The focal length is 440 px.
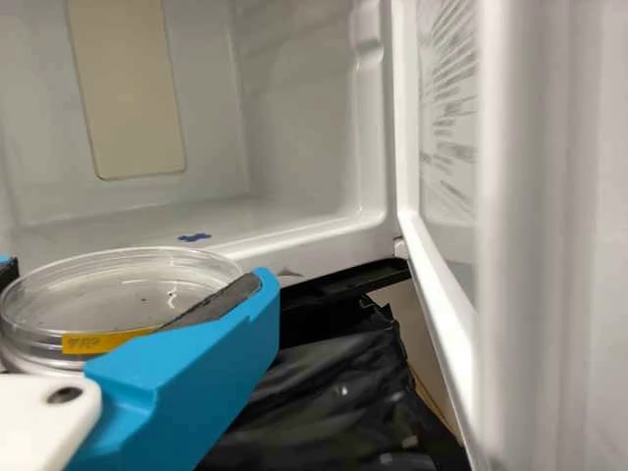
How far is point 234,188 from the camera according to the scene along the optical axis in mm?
492

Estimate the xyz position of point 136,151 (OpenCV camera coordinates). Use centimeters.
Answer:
(-17.6, -8.3, 44.2)

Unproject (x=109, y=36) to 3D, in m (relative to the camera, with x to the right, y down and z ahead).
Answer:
(-0.186, -0.181, 0.406)

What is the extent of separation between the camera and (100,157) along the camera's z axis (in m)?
0.428

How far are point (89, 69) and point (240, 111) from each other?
0.145 m

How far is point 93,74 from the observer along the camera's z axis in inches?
16.06

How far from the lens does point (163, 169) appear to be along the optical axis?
18.00 inches

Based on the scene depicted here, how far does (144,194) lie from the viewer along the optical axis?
454 millimetres

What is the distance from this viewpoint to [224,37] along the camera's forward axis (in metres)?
0.452

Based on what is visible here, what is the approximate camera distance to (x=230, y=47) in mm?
456

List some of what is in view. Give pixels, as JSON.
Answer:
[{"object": "round dish", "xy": [118, 288]}]

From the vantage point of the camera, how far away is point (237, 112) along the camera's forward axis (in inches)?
18.68
